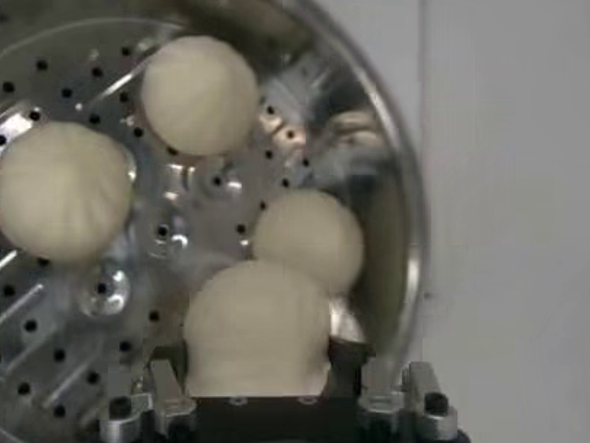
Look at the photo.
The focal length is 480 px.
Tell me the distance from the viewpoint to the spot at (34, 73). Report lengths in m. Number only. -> 0.279
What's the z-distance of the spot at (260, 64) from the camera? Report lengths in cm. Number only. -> 33.4
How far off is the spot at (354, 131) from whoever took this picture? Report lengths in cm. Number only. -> 33.1
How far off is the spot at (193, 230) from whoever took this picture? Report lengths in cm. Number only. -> 30.8
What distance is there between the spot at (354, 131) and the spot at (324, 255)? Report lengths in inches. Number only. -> 3.5
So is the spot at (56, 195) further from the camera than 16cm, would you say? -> Yes.
